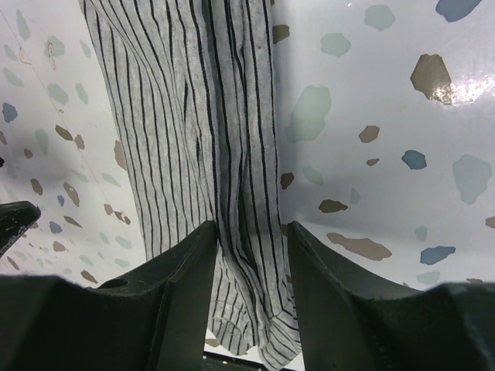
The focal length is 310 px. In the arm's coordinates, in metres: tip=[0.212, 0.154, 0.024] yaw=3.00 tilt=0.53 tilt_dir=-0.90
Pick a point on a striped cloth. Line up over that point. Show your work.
Striped cloth: at (186, 63)
Spot straight below the gripper: (252, 224)
Gap right in the picture ≈ -0.028 m
Gap up in the picture ≈ 0.074 m
Picture right, in the arm's axes = (cos(yaw), sin(yaw)) = (cos(3.00), sin(3.00)) = (-0.990, 0.141)
Picture up, in the arm's axes = (-sin(yaw), cos(yaw)) = (-0.141, -0.990)
Move = gap right * picture right + gap up * picture up = -0.028 * (-0.990, 0.141) + 0.074 * (-0.141, -0.990) = (0.017, -0.077) m
Target = tip + move = (0.212, 0.154) + (0.017, -0.077) = (0.229, 0.077) m
Length of the move = sqrt(0.017^2 + (-0.077)^2) = 0.079 m
Lined up before moving (within 0.02 m)? 0.079 >= 0.02, so no
